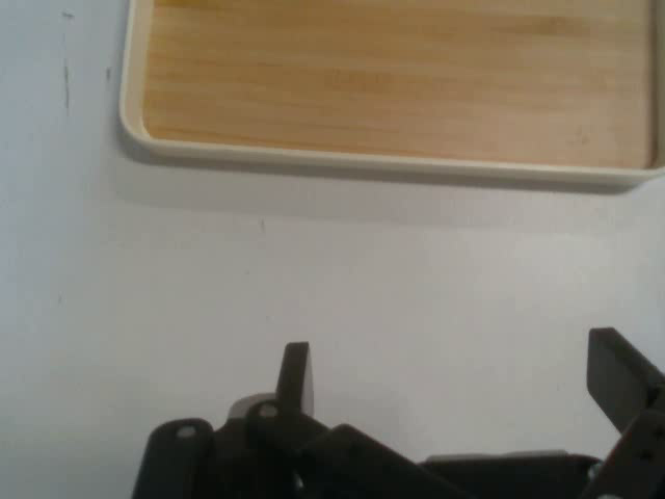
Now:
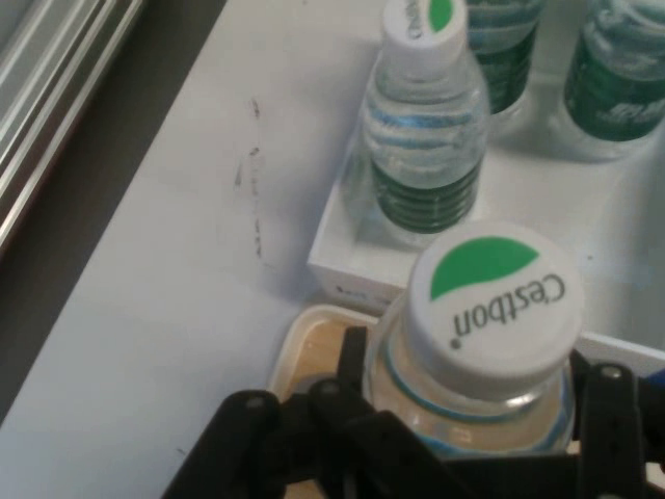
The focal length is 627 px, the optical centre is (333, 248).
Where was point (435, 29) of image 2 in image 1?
out of view
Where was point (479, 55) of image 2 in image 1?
out of view
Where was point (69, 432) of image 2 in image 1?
out of view
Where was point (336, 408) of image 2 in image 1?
on the gripper
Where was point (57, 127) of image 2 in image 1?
out of view
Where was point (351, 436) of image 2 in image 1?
on the gripper
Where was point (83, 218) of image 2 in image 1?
out of view
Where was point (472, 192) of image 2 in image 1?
out of view
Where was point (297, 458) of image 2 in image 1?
moved
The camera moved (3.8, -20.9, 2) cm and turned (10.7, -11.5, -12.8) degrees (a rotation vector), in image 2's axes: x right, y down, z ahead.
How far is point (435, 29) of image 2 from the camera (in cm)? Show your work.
In image 1: out of view, so can't triangulate
Estimated depth: about 23.3 cm
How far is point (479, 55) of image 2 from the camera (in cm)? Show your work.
In image 1: out of view, so can't triangulate
Estimated depth: about 33.8 cm
